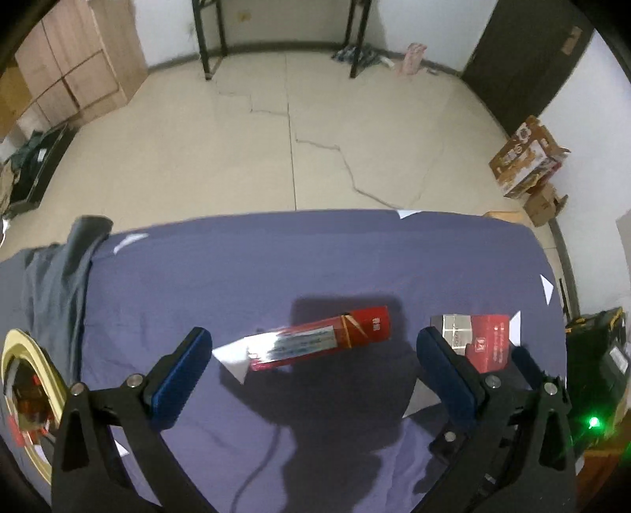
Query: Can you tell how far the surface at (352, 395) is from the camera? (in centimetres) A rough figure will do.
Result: around 19 centimetres
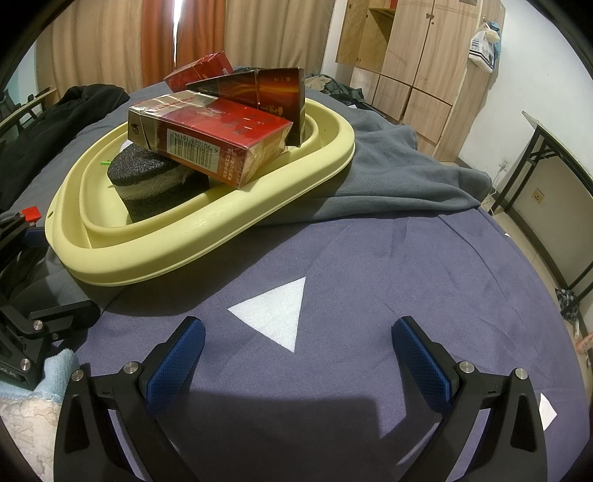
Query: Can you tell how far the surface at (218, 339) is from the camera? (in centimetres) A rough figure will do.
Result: around 10 centimetres
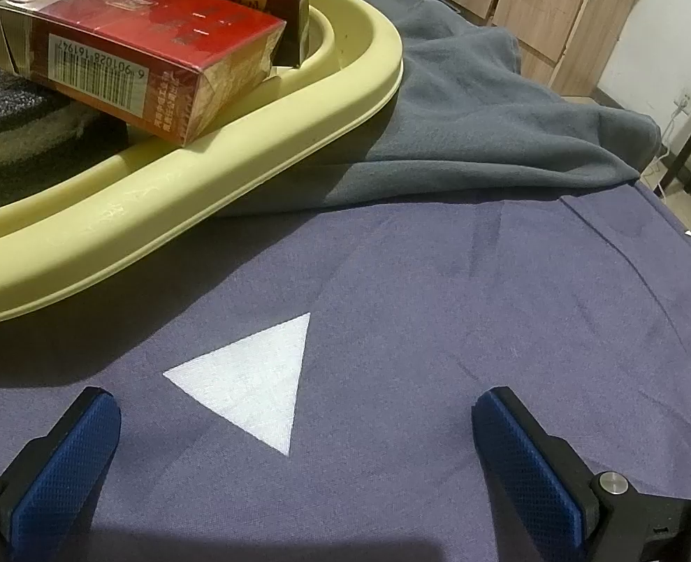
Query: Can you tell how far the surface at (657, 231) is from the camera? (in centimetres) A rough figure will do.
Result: around 19 centimetres
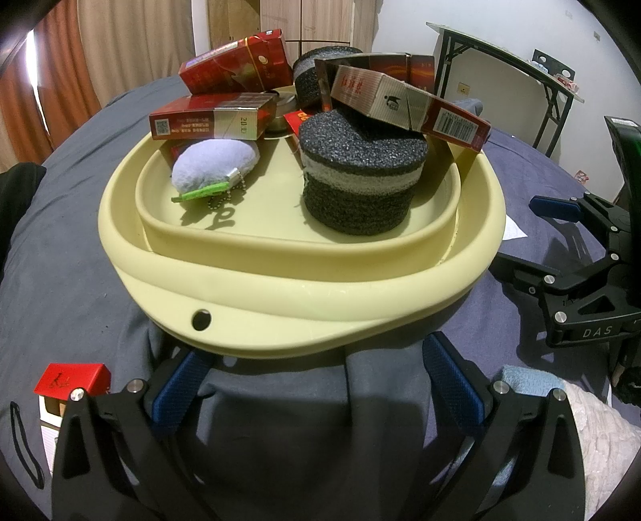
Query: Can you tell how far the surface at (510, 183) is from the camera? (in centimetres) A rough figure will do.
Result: around 19 centimetres
